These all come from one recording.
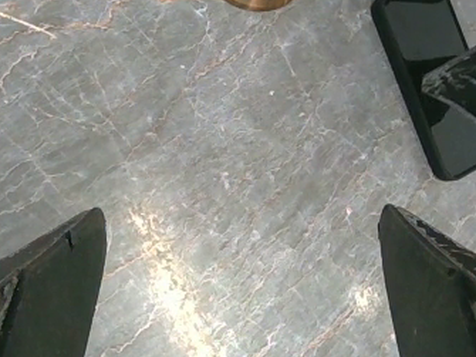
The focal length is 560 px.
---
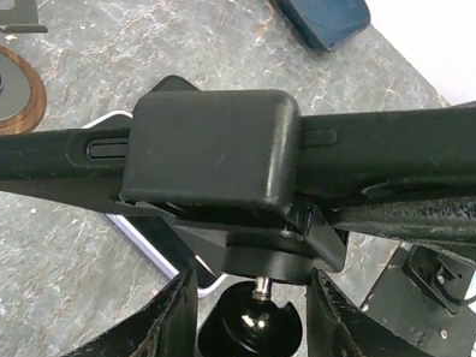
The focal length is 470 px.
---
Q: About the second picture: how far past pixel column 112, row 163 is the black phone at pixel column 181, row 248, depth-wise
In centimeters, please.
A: Roughly 22.3 cm.
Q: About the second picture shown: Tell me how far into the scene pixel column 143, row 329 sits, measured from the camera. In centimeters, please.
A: Roughly 9.5 cm.
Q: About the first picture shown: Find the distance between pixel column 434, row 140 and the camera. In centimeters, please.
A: Roughly 41.0 cm.
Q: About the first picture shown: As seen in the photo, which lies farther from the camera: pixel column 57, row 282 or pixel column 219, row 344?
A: Pixel column 219, row 344.
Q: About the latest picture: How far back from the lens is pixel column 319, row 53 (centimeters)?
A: Roughly 59.4 cm.
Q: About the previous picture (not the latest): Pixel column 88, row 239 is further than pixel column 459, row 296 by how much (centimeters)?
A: Roughly 4.1 cm.
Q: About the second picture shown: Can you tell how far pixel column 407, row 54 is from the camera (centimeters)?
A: Roughly 73.7 cm.
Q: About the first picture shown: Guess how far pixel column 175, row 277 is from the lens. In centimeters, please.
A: Roughly 32.3 cm.
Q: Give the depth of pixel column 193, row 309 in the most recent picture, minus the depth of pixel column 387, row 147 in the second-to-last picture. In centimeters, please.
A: -27.7 cm.
